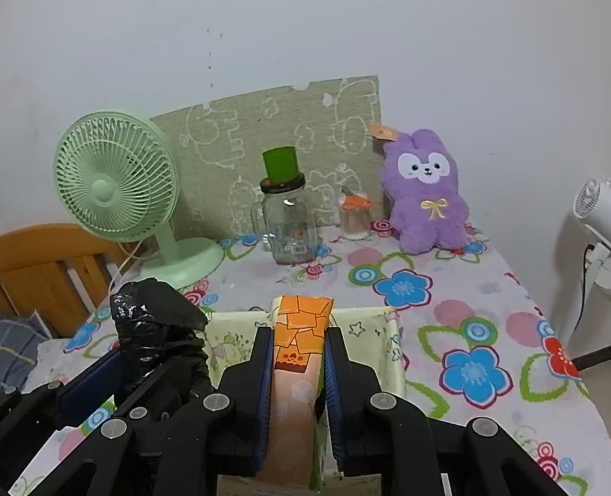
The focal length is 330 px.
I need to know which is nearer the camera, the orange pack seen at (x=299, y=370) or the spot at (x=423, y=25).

The orange pack seen at (x=299, y=370)

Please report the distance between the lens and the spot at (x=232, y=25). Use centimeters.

Roughly 49.1 centimeters

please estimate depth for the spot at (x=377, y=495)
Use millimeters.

Roughly 157 millimeters

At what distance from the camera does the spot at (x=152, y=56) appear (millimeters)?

Roughly 515 millimeters

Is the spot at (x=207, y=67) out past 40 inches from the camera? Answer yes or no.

No

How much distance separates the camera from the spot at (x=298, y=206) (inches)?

Roughly 20.2 inches

